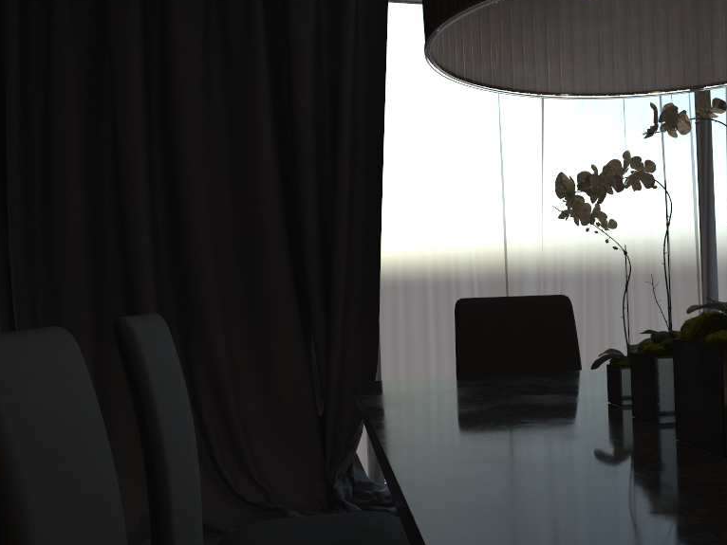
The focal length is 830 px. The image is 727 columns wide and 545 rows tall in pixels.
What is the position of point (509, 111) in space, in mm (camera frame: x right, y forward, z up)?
(742, 4200, 823)

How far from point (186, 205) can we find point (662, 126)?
2.88 metres

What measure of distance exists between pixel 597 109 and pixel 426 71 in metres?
0.92

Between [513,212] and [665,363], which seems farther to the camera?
[513,212]

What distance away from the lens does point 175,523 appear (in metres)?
1.55

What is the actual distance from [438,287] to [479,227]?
369 millimetres

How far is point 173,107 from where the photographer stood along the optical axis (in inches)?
147

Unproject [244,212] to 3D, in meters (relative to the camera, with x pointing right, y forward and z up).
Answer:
(-0.53, 3.83, 0.27)

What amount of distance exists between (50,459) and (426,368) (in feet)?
10.5

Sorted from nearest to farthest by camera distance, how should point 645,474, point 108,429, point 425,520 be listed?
point 425,520 < point 645,474 < point 108,429

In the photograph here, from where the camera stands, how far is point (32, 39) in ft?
12.3

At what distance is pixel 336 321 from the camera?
12.6ft

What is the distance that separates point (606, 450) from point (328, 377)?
2.76 m

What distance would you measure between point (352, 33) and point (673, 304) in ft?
7.06

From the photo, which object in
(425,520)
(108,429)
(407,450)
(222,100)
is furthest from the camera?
(222,100)

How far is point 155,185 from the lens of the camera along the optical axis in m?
3.80

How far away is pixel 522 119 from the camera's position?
4.26 m

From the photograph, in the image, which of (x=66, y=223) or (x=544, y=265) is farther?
(x=544, y=265)

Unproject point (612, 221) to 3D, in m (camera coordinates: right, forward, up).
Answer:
(0.48, 1.56, 0.10)

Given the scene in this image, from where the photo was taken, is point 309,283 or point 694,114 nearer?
point 309,283

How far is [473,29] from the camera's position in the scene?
1357 mm

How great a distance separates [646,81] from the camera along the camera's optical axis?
170 cm

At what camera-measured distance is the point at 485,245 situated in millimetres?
4156
